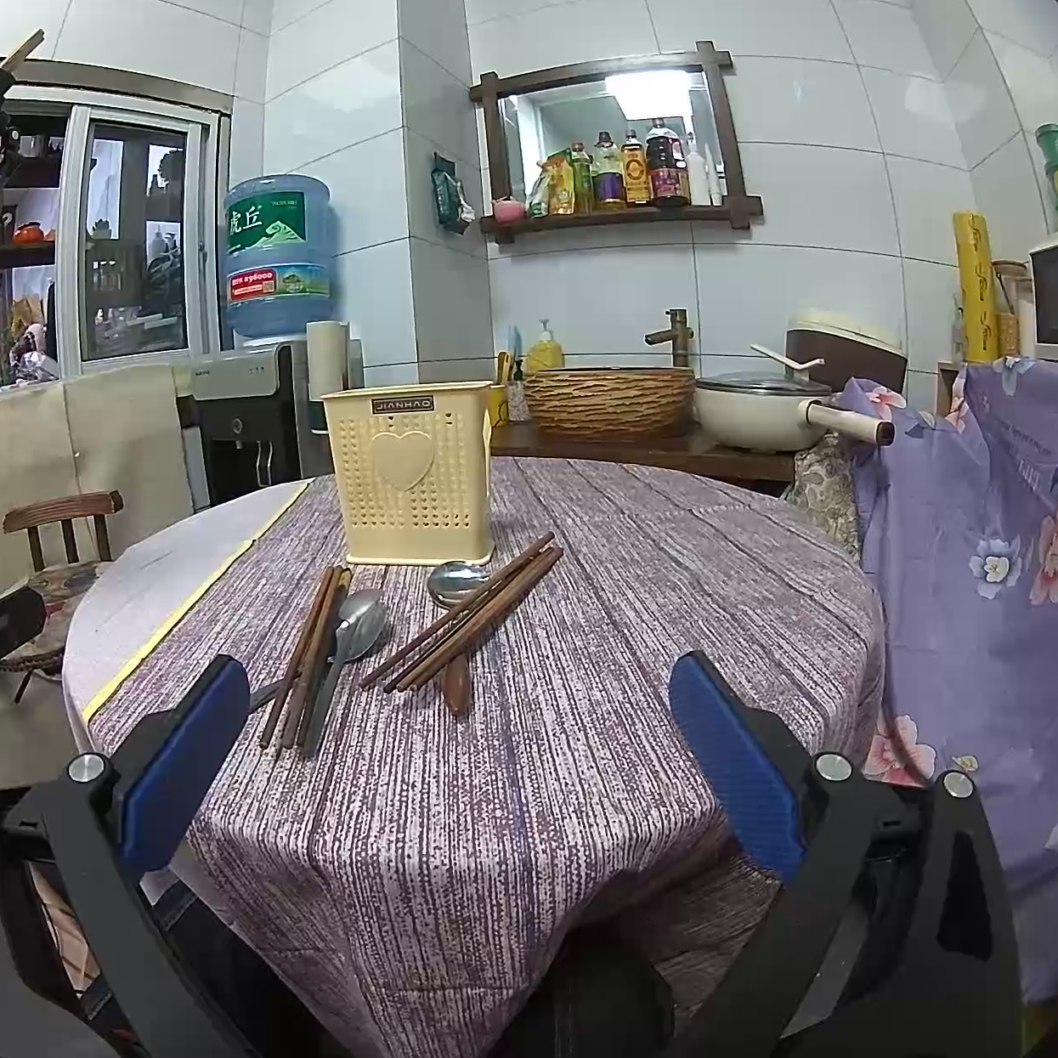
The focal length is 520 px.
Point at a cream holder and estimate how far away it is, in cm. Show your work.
Position in the image: (410, 469)
Endpoints: (335, 478), (490, 472)
Apparent span = √((490 - 335)² + (478 - 472)²) = 155 px
True span ≈ 13.6 cm
Depth = focal length × true span / apparent span = 520 × 13.6 / 155 = 45.6 cm
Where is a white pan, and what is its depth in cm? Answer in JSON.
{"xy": [767, 410], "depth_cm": 77.1}
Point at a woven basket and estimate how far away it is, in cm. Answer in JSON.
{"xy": [610, 401], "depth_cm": 95.4}
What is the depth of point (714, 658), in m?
0.279
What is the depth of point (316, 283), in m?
1.090
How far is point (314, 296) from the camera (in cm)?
109.4
